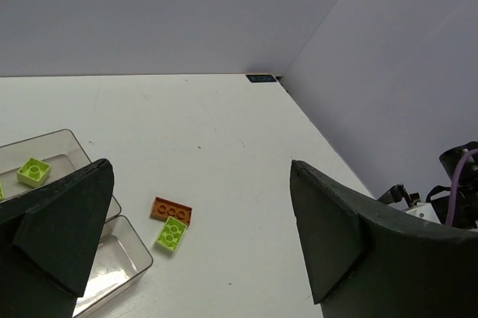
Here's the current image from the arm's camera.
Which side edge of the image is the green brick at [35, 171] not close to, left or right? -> right
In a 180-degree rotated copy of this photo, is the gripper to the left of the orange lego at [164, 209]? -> yes
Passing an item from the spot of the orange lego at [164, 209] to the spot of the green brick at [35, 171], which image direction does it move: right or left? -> left
